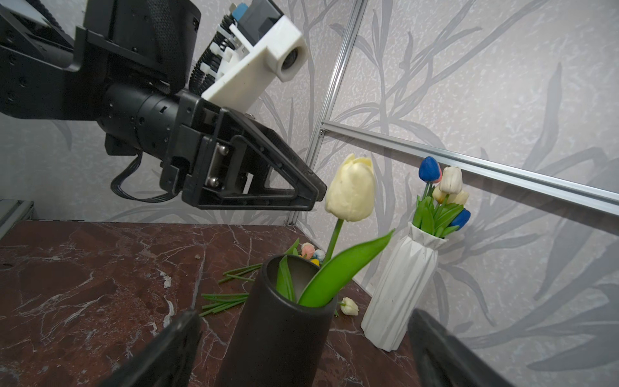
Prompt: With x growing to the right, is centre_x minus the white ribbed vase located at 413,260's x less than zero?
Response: yes

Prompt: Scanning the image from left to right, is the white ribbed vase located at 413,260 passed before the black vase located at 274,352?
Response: no

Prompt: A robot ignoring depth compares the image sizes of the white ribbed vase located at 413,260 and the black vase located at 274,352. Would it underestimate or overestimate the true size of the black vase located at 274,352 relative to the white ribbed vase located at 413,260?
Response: overestimate

